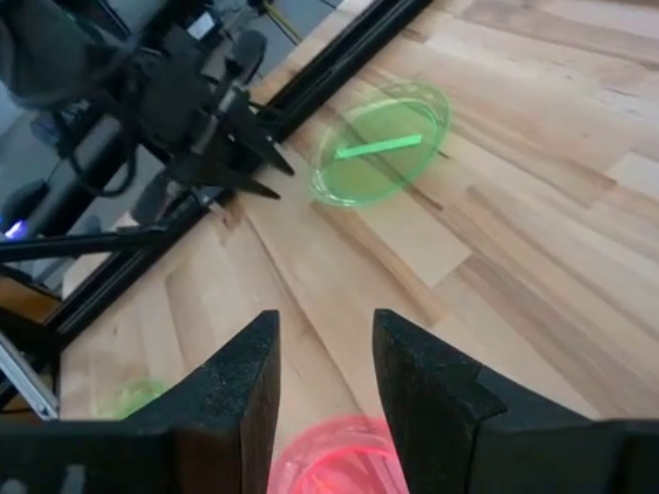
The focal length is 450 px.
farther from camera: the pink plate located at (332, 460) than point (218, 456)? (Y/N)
Y

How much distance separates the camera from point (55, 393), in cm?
approximately 53.7 centimeters

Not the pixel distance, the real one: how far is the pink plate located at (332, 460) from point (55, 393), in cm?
approximately 42.5 centimeters

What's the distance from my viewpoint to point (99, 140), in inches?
approximately 30.8 inches

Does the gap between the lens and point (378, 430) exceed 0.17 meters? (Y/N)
Y

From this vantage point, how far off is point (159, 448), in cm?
approximately 3.3 centimeters

